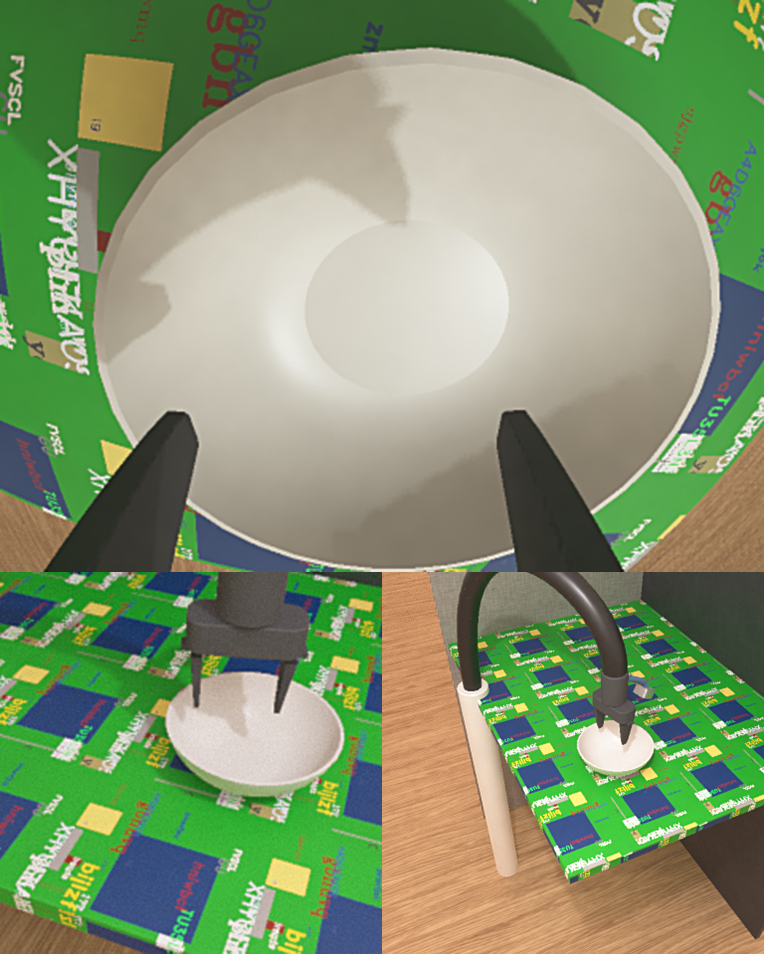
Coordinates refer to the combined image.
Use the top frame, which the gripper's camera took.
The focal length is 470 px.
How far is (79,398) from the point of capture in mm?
195

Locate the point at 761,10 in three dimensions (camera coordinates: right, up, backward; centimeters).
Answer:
(14.4, 10.5, -11.4)

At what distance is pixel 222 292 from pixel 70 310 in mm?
85

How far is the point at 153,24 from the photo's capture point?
0.121m

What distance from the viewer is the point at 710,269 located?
0.102m

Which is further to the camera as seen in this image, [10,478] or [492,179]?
[10,478]

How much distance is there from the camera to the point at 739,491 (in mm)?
1853

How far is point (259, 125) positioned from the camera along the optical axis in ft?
0.322

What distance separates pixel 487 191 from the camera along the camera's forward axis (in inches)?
5.57

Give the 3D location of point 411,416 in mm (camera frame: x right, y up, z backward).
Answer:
(12, -55, -190)

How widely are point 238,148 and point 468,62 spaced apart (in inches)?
2.23

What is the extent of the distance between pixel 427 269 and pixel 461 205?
2.6cm

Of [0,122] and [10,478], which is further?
[10,478]

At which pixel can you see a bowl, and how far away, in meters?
(406,302), 0.166 meters

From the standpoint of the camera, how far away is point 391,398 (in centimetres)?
18.7

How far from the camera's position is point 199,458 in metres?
0.151

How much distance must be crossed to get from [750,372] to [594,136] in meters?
0.198
